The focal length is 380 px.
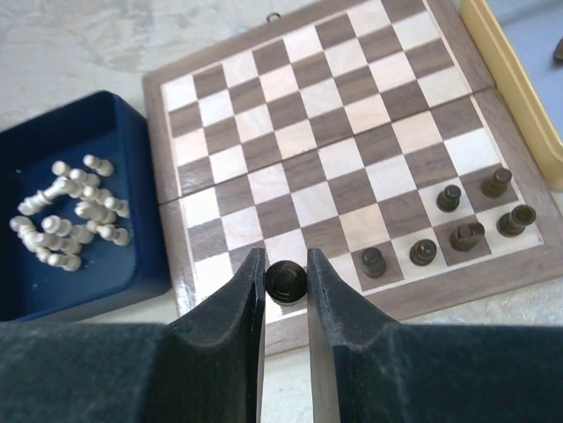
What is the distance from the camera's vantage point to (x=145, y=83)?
0.379m

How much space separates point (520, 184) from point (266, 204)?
0.186 m

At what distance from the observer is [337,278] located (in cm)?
11.0

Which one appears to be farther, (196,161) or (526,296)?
(196,161)

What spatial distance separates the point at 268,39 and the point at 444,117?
0.175 meters

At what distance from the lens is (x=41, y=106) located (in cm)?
44.6

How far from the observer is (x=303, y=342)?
0.273 m

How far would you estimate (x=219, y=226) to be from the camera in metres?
0.315

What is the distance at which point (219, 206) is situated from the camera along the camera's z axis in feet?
1.048

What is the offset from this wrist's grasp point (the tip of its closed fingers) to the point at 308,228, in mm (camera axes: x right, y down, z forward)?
(18, -4, 145)

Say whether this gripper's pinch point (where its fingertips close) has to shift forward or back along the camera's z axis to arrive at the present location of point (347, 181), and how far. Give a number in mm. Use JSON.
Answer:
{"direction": "forward", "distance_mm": 146}

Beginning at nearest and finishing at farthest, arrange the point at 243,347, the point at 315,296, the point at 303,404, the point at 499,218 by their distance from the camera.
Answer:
the point at 243,347 → the point at 315,296 → the point at 499,218 → the point at 303,404

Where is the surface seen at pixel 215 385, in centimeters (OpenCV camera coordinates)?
(-0.9, 2.4, 5.3)

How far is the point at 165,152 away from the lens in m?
0.349

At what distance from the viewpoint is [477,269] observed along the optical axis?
25.5 centimetres

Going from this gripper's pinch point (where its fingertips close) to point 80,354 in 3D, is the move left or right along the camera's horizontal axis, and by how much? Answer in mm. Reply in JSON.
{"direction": "left", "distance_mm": 19}

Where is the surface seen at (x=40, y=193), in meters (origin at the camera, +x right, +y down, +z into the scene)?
(-0.237, -0.018, 0.379)

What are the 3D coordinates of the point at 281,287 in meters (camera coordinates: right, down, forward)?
(0.000, 0.027, 0.133)

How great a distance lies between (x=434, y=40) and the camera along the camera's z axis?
1.013ft

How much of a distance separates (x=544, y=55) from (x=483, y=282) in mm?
198

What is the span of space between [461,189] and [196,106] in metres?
0.238

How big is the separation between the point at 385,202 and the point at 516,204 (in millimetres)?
89

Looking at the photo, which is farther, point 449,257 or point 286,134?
point 286,134

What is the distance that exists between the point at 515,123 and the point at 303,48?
0.604 feet

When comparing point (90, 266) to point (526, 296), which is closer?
point (526, 296)

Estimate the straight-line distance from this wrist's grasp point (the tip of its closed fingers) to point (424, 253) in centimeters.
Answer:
11.8

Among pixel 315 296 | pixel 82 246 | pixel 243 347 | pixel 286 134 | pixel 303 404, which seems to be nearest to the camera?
pixel 243 347
